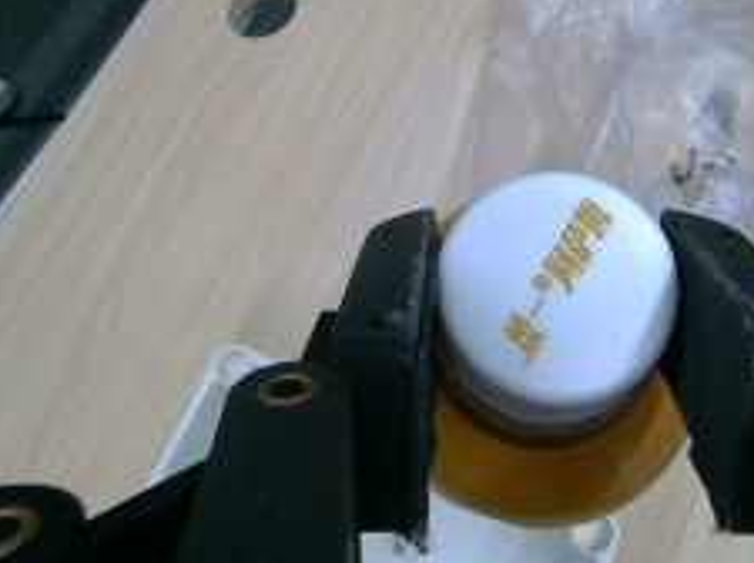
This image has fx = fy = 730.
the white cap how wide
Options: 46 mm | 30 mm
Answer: 30 mm
